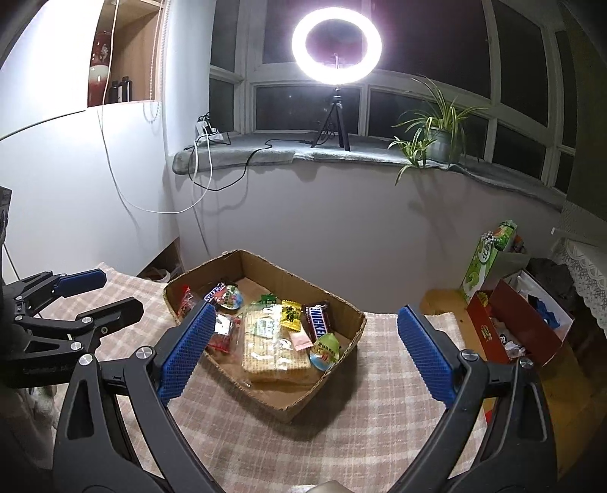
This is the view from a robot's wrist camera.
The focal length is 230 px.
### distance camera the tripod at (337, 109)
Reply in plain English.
The tripod at (337, 109) is at a depth of 60.5 cm.

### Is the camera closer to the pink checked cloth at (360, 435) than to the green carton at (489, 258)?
yes

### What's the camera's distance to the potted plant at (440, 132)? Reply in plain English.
The camera is separated from the potted plant at (440, 132) by 49.6 cm.

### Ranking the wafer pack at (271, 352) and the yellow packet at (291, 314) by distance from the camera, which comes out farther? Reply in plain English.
Of the two, the wafer pack at (271, 352) and the yellow packet at (291, 314), the farther is the yellow packet.

